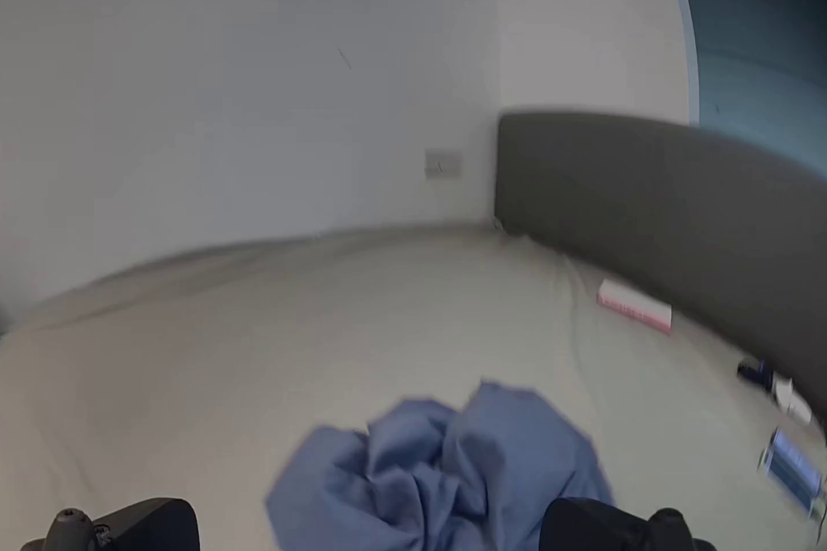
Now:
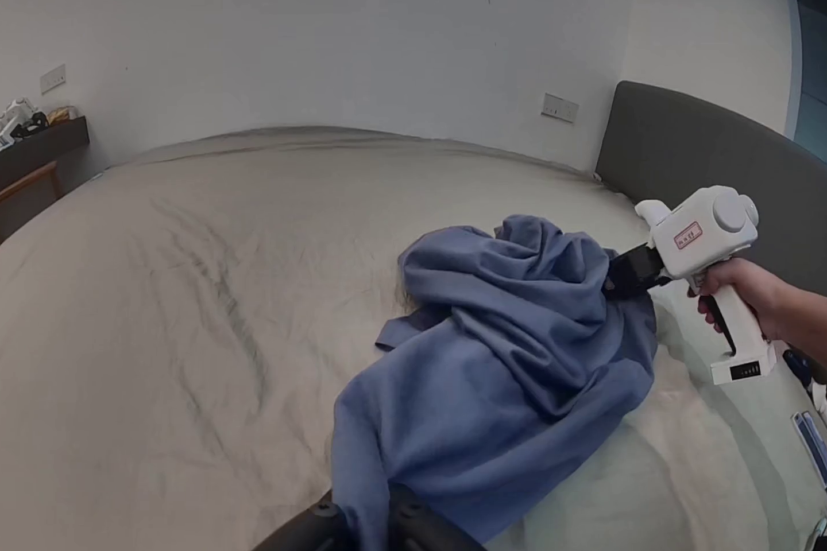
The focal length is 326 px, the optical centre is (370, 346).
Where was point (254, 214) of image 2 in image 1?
[119, 439]
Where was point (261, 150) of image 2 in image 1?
[138, 302]
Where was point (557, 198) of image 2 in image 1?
[456, 287]
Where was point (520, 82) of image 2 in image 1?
[397, 147]
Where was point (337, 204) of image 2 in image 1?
[201, 404]
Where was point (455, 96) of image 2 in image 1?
[332, 181]
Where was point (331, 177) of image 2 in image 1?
[198, 346]
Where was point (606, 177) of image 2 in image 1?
[506, 220]
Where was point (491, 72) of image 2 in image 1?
[365, 145]
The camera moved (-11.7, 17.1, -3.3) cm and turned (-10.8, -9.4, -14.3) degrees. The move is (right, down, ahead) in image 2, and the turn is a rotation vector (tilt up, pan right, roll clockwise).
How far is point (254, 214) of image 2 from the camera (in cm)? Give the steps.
Match in image 1: (119, 439)
Lens distortion: too large to triangulate
Depth by eye: about 44.1 cm
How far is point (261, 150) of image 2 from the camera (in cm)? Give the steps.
Match in image 1: (138, 302)
Lens distortion: too large to triangulate
Depth by eye: about 79.2 cm
